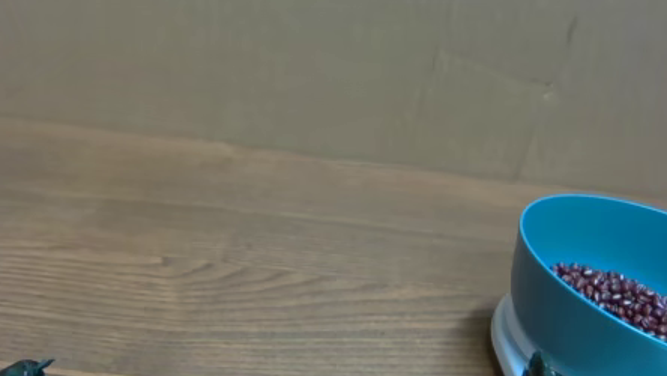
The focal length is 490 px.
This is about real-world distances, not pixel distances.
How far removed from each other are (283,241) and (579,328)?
245 millimetres

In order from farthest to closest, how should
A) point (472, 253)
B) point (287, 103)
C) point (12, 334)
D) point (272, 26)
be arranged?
point (287, 103) → point (272, 26) → point (472, 253) → point (12, 334)

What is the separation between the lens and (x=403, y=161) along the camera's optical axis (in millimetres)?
640

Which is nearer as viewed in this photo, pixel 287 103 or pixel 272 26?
pixel 272 26

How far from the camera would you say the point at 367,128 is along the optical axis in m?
0.62

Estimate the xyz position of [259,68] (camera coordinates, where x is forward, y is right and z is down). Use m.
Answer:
(0.576, -0.089, -0.140)

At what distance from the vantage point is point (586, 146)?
0.65 meters

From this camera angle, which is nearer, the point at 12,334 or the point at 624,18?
the point at 12,334

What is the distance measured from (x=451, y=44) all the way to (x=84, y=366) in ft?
1.63

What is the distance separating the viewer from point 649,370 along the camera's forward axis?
0.24m

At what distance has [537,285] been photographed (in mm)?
289

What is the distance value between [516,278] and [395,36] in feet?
1.13

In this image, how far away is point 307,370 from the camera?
307 mm

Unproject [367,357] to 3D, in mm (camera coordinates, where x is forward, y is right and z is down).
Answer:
(328, 22, 115)

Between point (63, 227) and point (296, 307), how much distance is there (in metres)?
0.21

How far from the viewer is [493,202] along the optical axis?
22.93 inches

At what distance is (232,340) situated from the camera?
1.042 ft

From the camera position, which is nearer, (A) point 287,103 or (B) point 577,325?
(B) point 577,325

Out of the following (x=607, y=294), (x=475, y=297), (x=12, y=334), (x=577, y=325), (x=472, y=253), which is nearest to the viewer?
(x=577, y=325)

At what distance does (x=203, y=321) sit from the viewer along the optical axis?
1.076 ft

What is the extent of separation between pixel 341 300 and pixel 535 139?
0.39 meters

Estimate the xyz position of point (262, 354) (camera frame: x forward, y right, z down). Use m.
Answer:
(0.312, -0.047, 0.109)

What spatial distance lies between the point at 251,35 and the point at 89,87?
208mm
